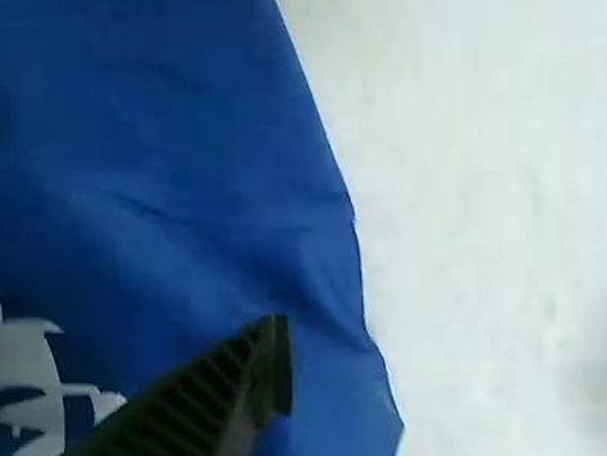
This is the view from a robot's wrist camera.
Work out how far point <87, 185> is from the camera's viewpoint. Report lengths in cm. No need to be exact. Just the number. -> 21
How far away does point <571, 427> sit from the point where this was shot, in cm? No need to be exact. Just the number. -> 23
Along the viewing direction, how far away is point <48, 439>, in cm? No need to be exact. Just the number. -> 21
Estimate the camera's range to point <310, 365>. Report lengths in cm. No need to be exact. Just the number. -> 21
Between point <571, 427> and point <231, 147>, how far is it, in cm? No need to be exact. Just the number. -> 14
Checking: how far is point <174, 12> from my camera right now, in cm? No need to be exact. Just the number. -> 21
Camera distance of point <231, 147>, in cm? No need to be exact. Just the number. -> 21
